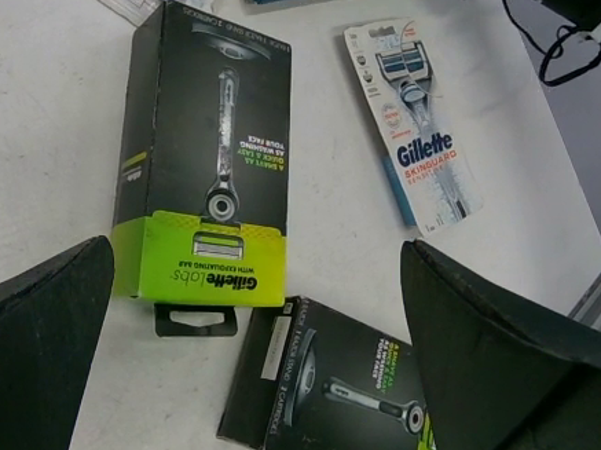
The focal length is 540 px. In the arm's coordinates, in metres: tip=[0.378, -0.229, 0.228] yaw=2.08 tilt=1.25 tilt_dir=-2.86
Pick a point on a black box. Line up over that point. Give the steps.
Black box: pixel (326, 392)
Spot straight below the gripper: (64, 299)
Offset right in the picture: about 0.155 m
Offset up in the picture: about -0.051 m
Picture right, in the arm's axes = (cos(yaw), sin(yaw)) = (cos(2.08), sin(2.08)) = (-0.487, 0.873)
Picture up, in the arm's axes = (-sin(yaw), cos(yaw)) = (-0.873, -0.487)
Move = offset right * picture right + offset up * picture up = 0.155 * (-0.487, 0.873) + (-0.051) * (-0.873, -0.487) = (-0.031, 0.160) m
Goal = tip + move = (0.378, -0.229) + (-0.031, 0.160) = (0.347, -0.069) m
Length of the move = sqrt((-0.031)^2 + 0.160^2) = 0.163 m
Lined up before moving (within 0.02 m)? 0.163 >= 0.02, so no
